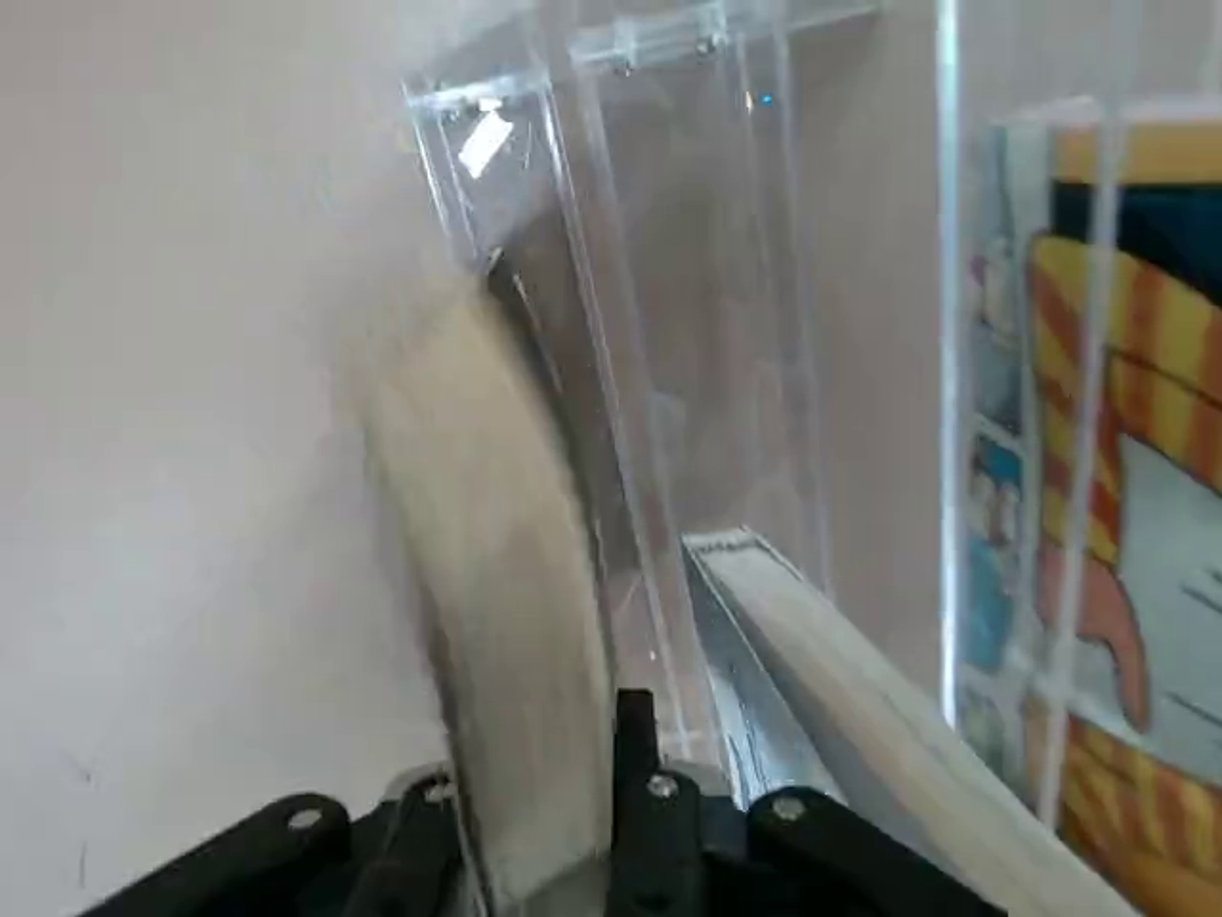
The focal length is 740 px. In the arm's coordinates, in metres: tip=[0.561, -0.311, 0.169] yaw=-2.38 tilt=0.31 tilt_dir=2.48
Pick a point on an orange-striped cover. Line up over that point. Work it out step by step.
Orange-striped cover: at (1129, 478)
Where the gripper would land: (574, 435)
Gap right in the image ≈ 0.077 m
Gap up in the image ≈ 0.070 m (measured in the arm's xy plane; from this camera angle, the point appears below the landing spot)
Image right, in the arm's axes = (cos(yaw), sin(yaw)) = (cos(-2.38), sin(-2.38)) = (-0.724, -0.690)
Image up, in the arm's axes = (-sin(yaw), cos(yaw)) = (0.690, -0.724)
Move = gap right × image right + gap up × image up = 0.077 × (-0.724, -0.690) + 0.070 × (0.690, -0.724) = (-0.007, -0.104) m
Target = tip + move = (0.561, -0.311) + (-0.007, -0.104) = (0.554, -0.415) m
Distance to move = √((-0.007)² + (-0.104)²) = 0.104 m
Lined up to begin with (within 0.02 m)? 0.104 ≥ 0.02, so no
